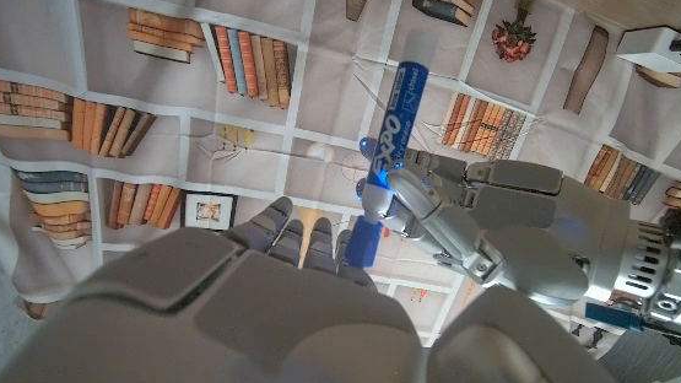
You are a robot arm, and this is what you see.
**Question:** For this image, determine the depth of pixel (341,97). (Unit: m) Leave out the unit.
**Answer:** 0.546

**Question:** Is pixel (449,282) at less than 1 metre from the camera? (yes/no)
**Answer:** Yes.

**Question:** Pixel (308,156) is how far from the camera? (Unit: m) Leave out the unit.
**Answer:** 0.579

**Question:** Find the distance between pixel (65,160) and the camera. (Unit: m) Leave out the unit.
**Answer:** 0.537

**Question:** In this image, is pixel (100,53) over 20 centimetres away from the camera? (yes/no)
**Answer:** Yes.

